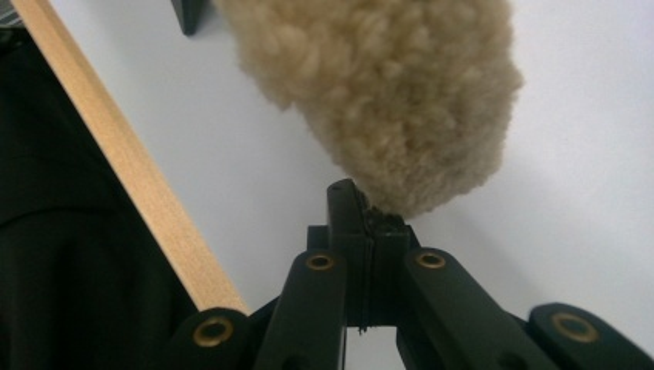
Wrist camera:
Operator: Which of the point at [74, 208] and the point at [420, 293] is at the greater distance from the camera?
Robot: The point at [74, 208] is the farther one.
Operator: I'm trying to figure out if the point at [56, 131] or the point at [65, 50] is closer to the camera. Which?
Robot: The point at [65, 50], I think.
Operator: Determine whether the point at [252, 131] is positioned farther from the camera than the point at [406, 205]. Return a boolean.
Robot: True
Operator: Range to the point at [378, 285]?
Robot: Somewhere near 0.08 m.
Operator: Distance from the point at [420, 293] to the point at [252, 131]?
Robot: About 0.12 m apart.
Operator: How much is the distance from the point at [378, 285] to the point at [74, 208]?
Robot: Close to 0.19 m.
